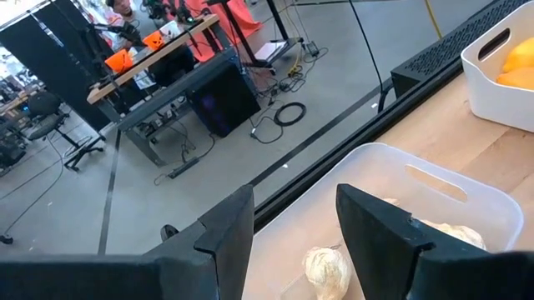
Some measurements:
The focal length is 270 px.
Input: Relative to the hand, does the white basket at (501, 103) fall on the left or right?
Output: Right.
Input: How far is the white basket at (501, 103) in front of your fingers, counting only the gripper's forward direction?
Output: Approximately 194 millimetres.
